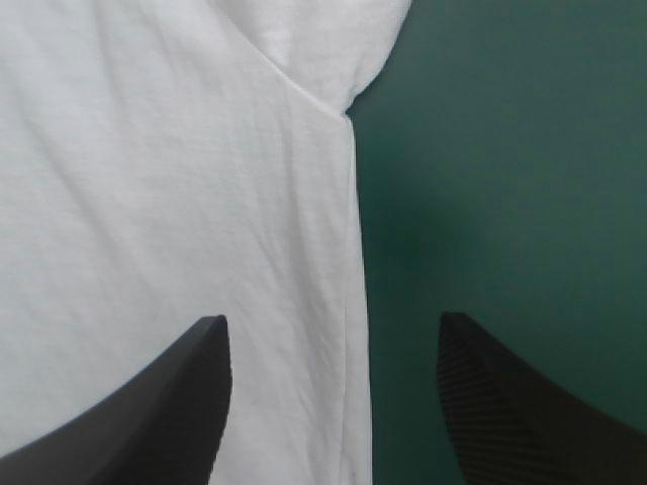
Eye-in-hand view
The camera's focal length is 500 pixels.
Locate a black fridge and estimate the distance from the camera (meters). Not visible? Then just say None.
None
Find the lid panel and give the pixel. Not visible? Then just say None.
None
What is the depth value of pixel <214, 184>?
0.197m from the camera.
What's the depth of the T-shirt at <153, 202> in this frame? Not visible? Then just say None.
It's 0.202m away.
